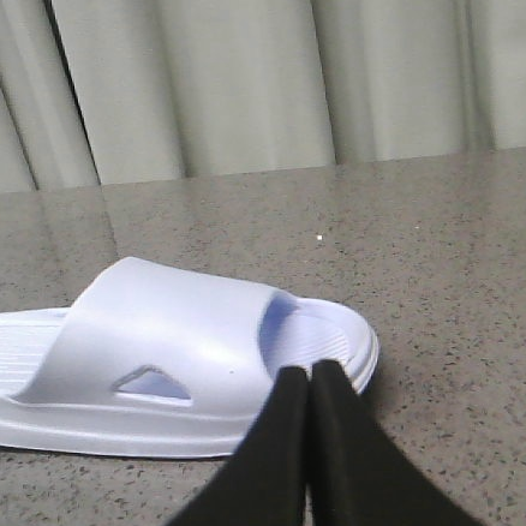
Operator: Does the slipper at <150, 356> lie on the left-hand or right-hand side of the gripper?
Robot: Left.
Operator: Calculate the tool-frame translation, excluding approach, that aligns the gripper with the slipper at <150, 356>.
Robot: Left by 6.2 cm / down by 5.1 cm.
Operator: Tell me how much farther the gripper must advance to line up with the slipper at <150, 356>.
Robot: 10.4 cm.
